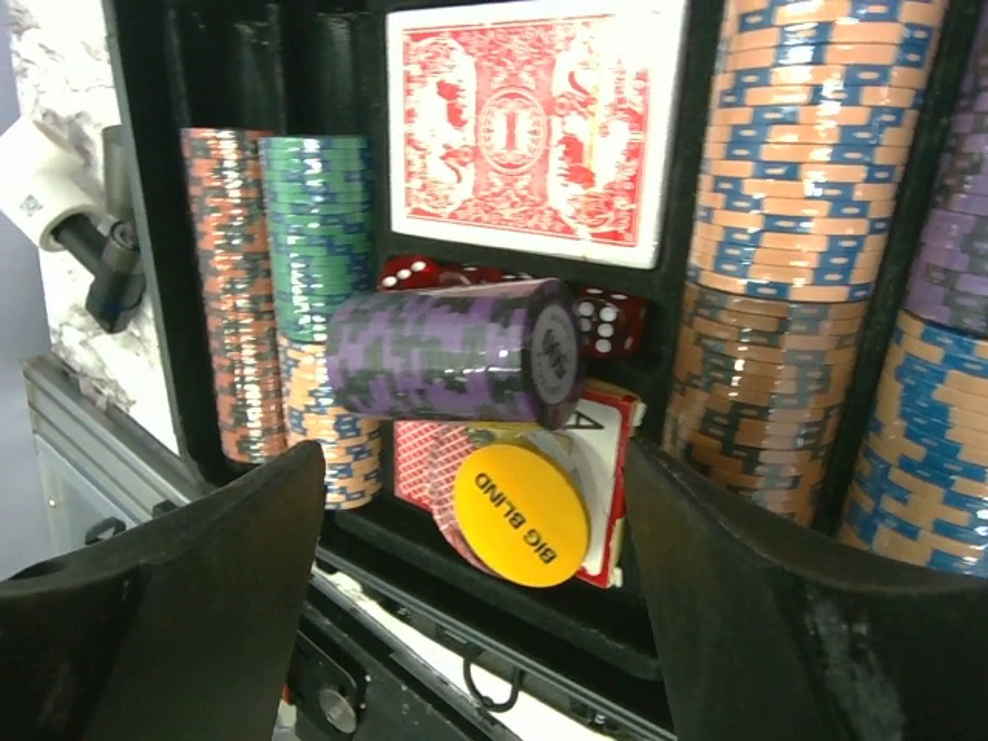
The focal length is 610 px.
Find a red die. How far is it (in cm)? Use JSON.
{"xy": [612, 317], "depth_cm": 16.9}
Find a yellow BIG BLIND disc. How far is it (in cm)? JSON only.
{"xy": [522, 521], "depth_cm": 18.6}
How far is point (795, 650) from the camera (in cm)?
6.4
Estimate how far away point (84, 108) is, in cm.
33.2
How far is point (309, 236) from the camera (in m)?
0.199
